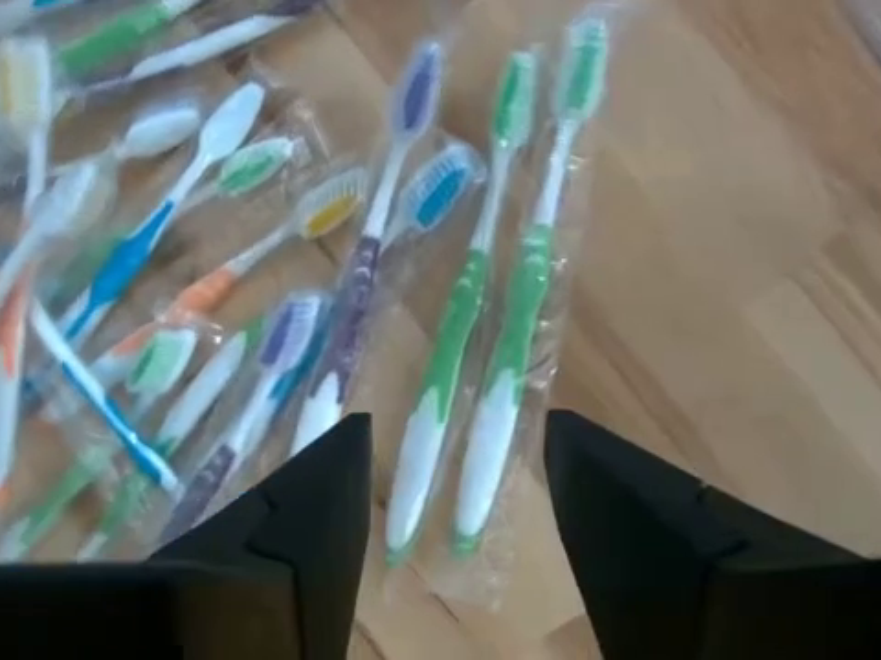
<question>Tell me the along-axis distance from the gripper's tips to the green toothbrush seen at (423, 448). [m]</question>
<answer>About 0.078 metres.</answer>
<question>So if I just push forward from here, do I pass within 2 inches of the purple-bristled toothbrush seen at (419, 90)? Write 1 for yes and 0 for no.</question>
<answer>0</answer>
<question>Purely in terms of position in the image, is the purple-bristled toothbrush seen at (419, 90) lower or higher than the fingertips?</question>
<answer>Higher.</answer>
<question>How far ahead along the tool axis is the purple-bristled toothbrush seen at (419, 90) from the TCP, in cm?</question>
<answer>About 10.8 centimetres.</answer>
